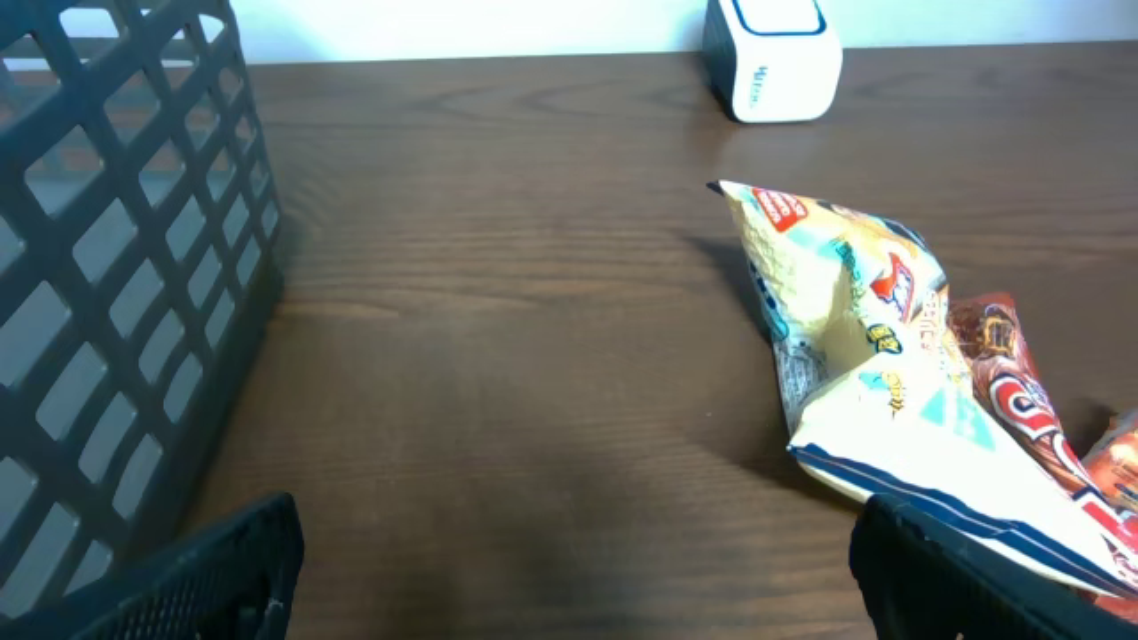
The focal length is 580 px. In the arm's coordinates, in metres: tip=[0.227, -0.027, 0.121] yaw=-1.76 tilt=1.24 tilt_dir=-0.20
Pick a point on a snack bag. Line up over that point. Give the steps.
Snack bag: at (895, 434)
Going straight down, the gripper lands: below the image
Offset right in the image ≈ 0.105 m
Offset up in the image ≈ 0.062 m
Image right, in the arm's axes = (cos(yaw), sin(yaw)) = (cos(-1.76), sin(-1.76)) = (-0.188, -0.982)
Image up, in the arm's axes = (-sin(yaw), cos(yaw)) = (0.982, -0.188)
Move = offset right × image right + offset up × image up = 0.105 × (-0.188, -0.982) + 0.062 × (0.982, -0.188) = (0.041, -0.115) m
New position = tip + move = (0.227, -0.027) + (0.041, -0.115) = (0.268, -0.142) m
Length of the move = √(0.041² + (-0.115)²) = 0.122 m
Lined up already (within 0.02 m)? 0.122 ≥ 0.02, so no
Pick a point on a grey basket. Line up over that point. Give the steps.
Grey basket: at (180, 228)
Going straight down, the gripper lands: below the image
Offset right in the image ≈ -0.144 m
Offset up in the image ≈ 0.129 m
Image right, in the arm's axes = (cos(yaw), sin(yaw)) = (cos(-1.76), sin(-1.76)) = (-0.188, -0.982)
Image up, in the arm's axes = (-sin(yaw), cos(yaw)) = (0.982, -0.188)
Move = offset right × image right + offset up × image up = -0.144 × (-0.188, -0.982) + 0.129 × (0.982, -0.188) = (0.154, 0.117) m
New position = tip + move = (0.227, -0.027) + (0.154, 0.117) = (0.381, 0.090) m
Length of the move = √(0.154² + 0.117²) = 0.193 m
Lined up already (within 0.02 m)? 0.193 ≥ 0.02, so no
